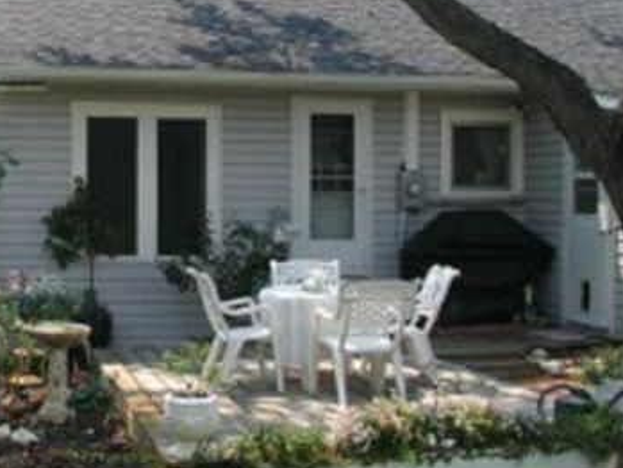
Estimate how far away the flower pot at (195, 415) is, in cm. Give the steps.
Endpoints: (163, 415), (220, 415)
Physical span ~ 32.8 cm
Span in the image = 220 - 163 = 57 px
Focal length ~ 1180 px
Distance from the camera = focal length * physical span / span in the image = 1180 * 32.8 / 57 = 679.0 cm
